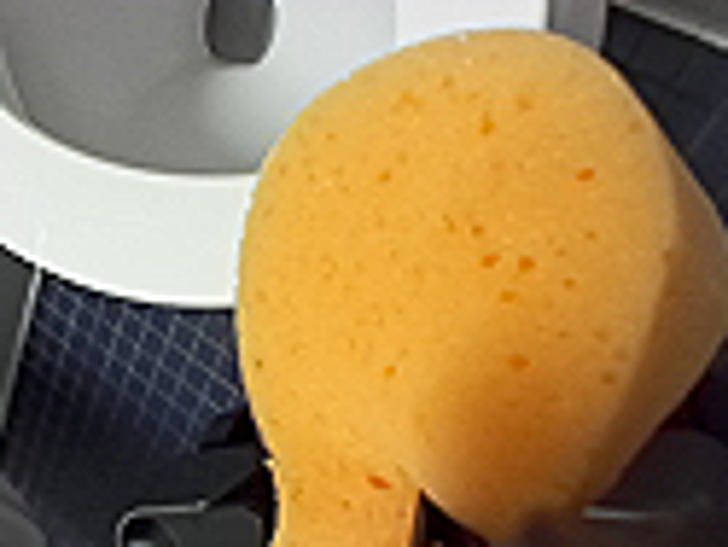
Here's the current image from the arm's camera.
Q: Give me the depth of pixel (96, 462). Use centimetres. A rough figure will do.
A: The distance from the camera to pixel (96, 462) is 106 cm.
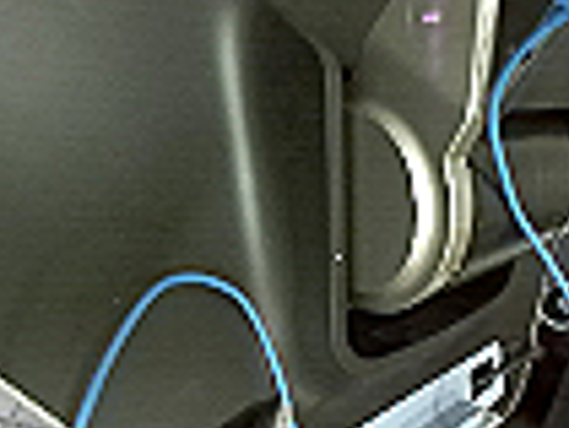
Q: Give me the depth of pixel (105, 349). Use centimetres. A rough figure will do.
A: The distance from the camera to pixel (105, 349) is 22 cm.
